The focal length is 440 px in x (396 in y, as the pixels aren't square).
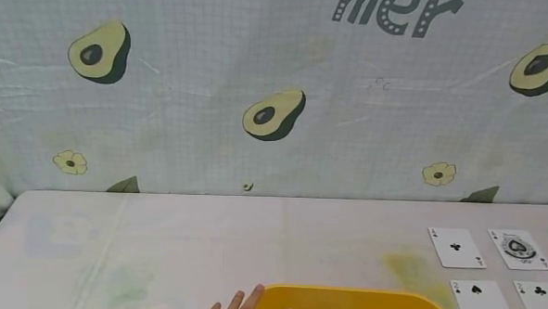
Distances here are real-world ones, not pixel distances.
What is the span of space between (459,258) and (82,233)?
57.4cm

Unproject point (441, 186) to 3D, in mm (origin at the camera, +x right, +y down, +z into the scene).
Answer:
(282, 61, 775)

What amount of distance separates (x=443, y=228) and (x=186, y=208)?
1.384ft

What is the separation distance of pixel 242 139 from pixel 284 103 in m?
0.095

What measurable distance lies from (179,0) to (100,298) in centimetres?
44.5

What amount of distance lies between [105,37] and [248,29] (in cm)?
19.2

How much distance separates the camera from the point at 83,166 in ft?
2.384

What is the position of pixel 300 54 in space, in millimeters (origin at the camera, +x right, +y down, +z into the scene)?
(35, -149, 622)

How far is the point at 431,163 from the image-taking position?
74.4cm

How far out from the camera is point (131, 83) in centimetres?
64.2

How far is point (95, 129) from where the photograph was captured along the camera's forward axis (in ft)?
2.257

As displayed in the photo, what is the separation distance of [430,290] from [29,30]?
66.7cm

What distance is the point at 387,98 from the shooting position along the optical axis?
0.672 meters

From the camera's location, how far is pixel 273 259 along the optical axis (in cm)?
65.3

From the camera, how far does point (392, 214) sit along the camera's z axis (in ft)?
2.460

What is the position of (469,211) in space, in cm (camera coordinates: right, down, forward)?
(32.8, 10.8, 77.0)

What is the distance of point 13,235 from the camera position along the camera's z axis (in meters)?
0.649

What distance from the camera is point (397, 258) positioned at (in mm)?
663
